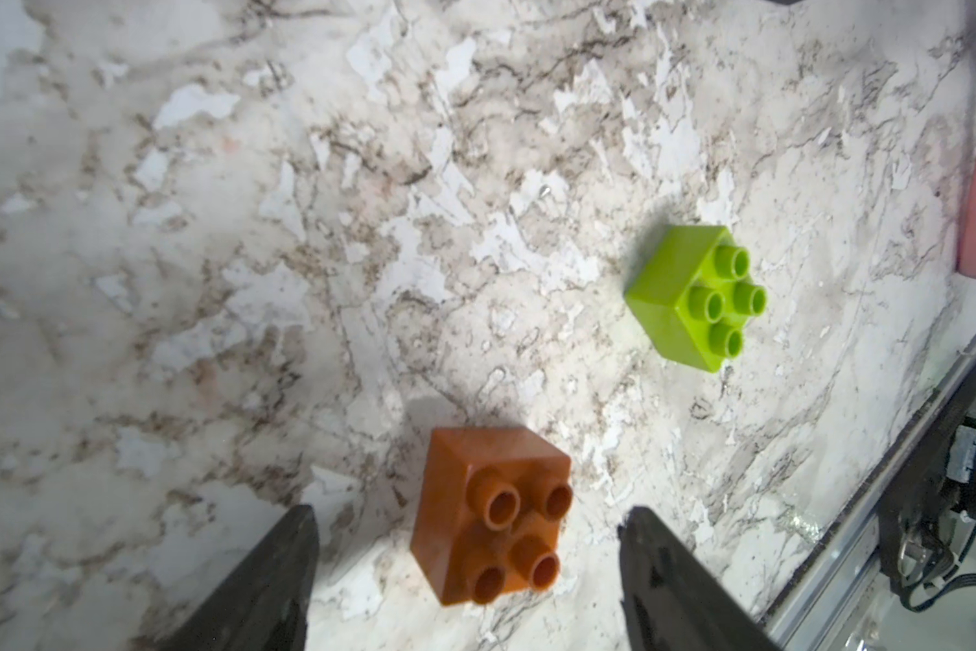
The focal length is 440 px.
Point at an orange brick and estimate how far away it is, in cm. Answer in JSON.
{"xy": [497, 494], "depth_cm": 9.4}
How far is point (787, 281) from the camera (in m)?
0.19
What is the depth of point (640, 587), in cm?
8.0
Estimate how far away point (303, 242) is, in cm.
9.4
